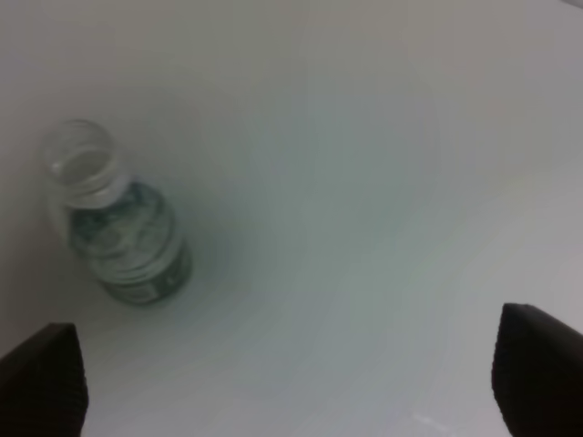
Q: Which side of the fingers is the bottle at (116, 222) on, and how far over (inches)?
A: 3.2in left
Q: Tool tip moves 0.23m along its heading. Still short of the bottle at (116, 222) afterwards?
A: no
